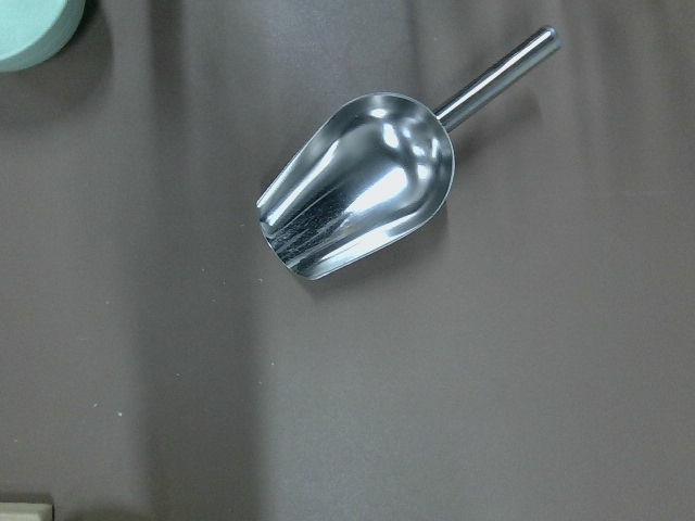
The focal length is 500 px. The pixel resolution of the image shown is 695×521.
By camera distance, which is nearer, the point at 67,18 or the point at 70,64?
the point at 67,18

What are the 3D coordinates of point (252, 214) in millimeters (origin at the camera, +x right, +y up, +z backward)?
(-72, 33, -377)

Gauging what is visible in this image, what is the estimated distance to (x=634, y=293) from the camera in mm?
378

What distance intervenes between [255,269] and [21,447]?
0.715 feet

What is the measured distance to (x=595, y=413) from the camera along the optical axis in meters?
0.376

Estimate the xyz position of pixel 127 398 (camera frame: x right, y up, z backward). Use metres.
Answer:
(-0.164, -0.104, -0.372)

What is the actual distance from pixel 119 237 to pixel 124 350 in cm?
8.4

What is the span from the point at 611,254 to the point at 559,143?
0.093 meters

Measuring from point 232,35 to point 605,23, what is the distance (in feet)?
0.935

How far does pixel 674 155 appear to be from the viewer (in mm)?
381

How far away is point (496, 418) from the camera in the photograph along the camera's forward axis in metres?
0.375

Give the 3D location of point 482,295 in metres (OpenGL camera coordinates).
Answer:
(0.101, -0.028, -0.377)

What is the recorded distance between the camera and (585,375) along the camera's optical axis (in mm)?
376

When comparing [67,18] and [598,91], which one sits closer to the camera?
[67,18]

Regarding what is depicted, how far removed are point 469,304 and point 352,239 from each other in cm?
10.2

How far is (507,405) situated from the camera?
1.231 ft

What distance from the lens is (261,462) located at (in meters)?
0.372

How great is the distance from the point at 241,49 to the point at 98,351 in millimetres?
251

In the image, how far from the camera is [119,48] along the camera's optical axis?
379 mm

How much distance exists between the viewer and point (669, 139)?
1.252 feet
